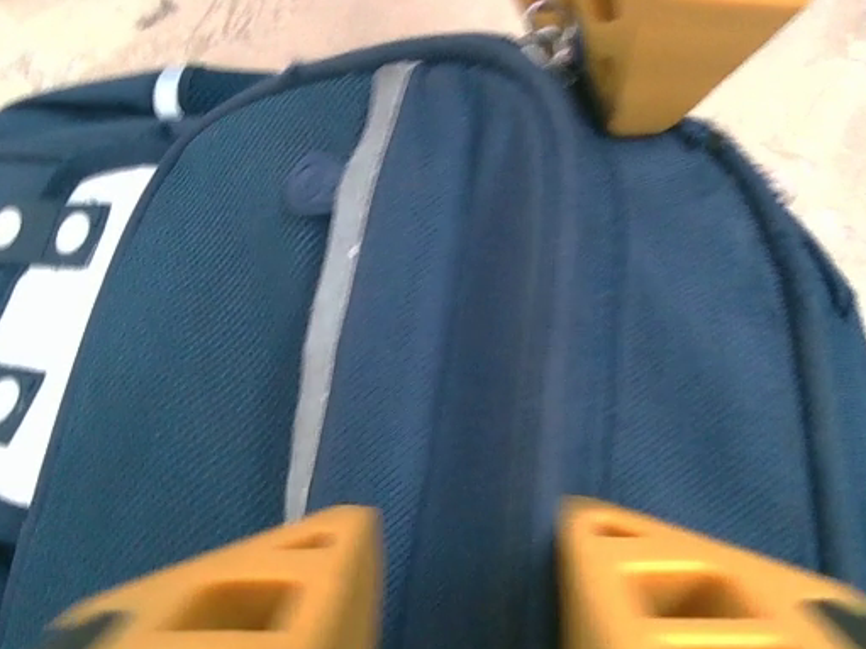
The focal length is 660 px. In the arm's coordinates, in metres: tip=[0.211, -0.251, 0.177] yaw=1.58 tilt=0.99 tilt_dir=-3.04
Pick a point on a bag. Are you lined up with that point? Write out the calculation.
Bag: at (377, 278)
Where the gripper would land if lowered straight down: (456, 528)
Gap right in the image ≈ -0.015 m
Gap up in the image ≈ 0.043 m
Image right, in the arm's axes = (cos(yaw), sin(yaw)) = (cos(1.58), sin(1.58)) = (-0.009, 1.000)
Image up, in the arm's axes = (-sin(yaw), cos(yaw)) = (-1.000, -0.009)
Move = gap right × image right + gap up × image up = -0.015 × (-0.009, 1.000) + 0.043 × (-1.000, -0.009) = (-0.043, -0.015) m
Goal = tip + move = (0.211, -0.251) + (-0.043, -0.015) = (0.168, -0.266) m
Length of the move = √((-0.043)² + (-0.015)²) = 0.046 m
Lined up (within 0.02 m)? 0.046 ≥ 0.02, so no
